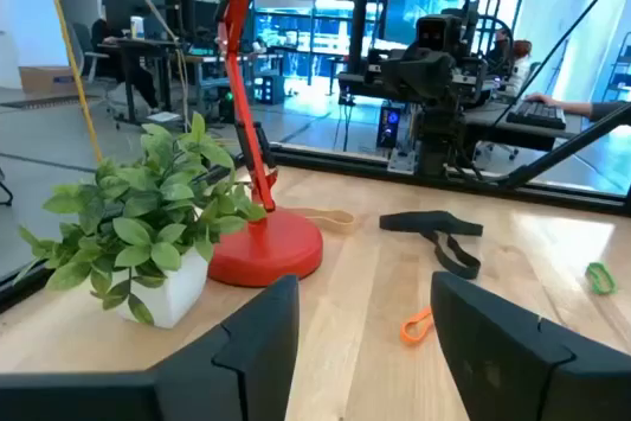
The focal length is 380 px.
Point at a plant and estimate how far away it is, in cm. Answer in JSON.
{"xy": [141, 225], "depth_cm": 25.6}
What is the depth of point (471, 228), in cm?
53.4
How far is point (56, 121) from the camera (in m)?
4.450
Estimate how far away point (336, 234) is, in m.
0.522
